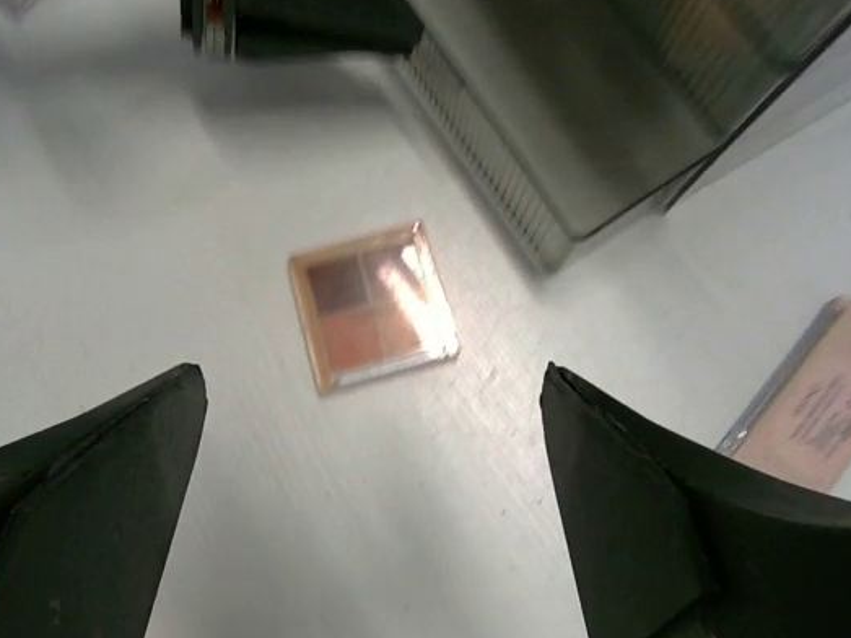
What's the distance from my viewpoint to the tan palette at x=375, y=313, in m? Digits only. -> 0.302
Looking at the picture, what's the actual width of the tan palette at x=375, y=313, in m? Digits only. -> 0.068
